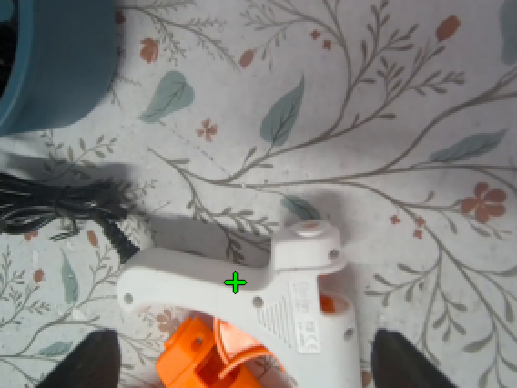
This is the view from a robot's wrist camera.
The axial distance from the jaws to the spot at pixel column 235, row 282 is 2.0 inches.
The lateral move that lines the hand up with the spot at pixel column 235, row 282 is 0.2 inches to the left.
